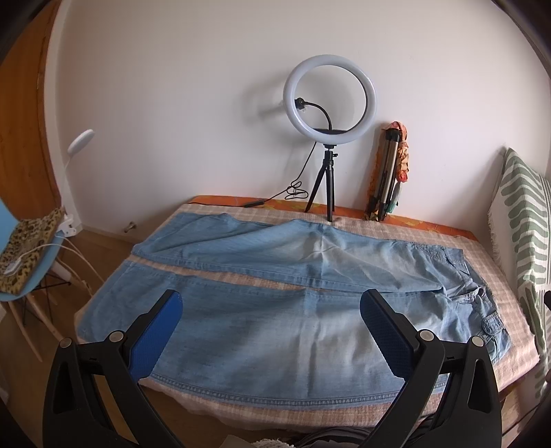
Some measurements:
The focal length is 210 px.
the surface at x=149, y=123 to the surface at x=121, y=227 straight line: 700 mm
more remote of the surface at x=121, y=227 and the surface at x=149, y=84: The surface at x=121, y=227
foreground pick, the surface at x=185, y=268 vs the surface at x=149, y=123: The surface at x=185, y=268
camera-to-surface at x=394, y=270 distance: 427 mm
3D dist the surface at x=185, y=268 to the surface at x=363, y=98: 661 mm
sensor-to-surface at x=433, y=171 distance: 550 mm
